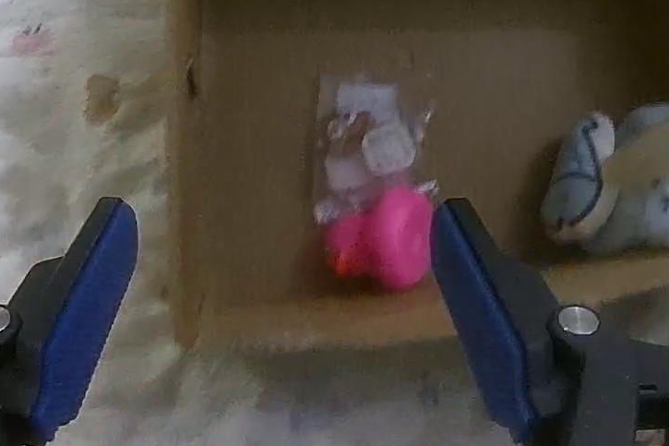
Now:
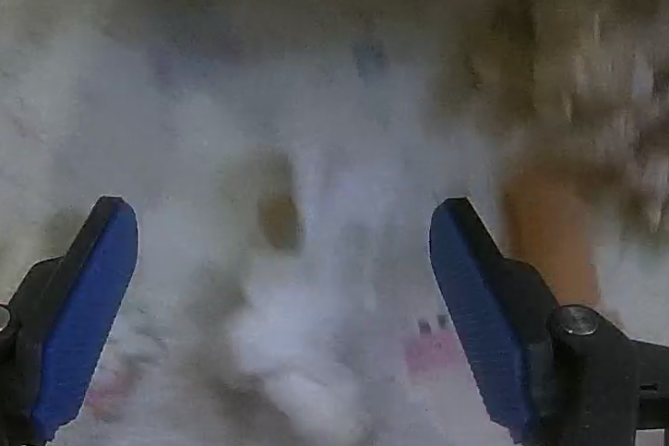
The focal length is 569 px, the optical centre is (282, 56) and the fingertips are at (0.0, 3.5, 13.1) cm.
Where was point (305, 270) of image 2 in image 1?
out of view
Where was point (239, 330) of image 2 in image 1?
out of view
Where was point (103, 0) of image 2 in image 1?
[256, 387]
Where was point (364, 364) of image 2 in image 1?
out of view
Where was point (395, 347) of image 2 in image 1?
out of view
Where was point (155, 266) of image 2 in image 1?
out of view
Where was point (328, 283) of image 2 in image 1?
out of view
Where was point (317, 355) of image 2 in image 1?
out of view
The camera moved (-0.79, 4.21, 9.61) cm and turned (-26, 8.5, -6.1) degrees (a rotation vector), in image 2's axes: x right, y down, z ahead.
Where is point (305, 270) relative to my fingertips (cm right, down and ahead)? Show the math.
In image 1: out of view, so can't triangulate
Depth ≈ 12.5 cm
Right of the camera ≈ 0.5 cm
Down from the camera ≈ 5.0 cm
Offset = (right, down, depth) − fingertips = (0.5, 5.0, 12.5) − (0.0, 3.5, 13.1) = (0.5, 1.5, -0.6) cm
Is that point where the fingertips would close? maybe
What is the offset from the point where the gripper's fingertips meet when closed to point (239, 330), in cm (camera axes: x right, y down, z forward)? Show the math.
In image 1: out of view, so can't triangulate
Depth ≈ 11.6 cm
Right of the camera ≈ -1.0 cm
Down from the camera ≈ 6.1 cm
Offset = (right, down, depth) − fingertips = (-1.0, 6.1, 11.6) − (0.0, 3.5, 13.1) = (-1.0, 2.6, -1.5) cm
Is that point where the fingertips would close? no
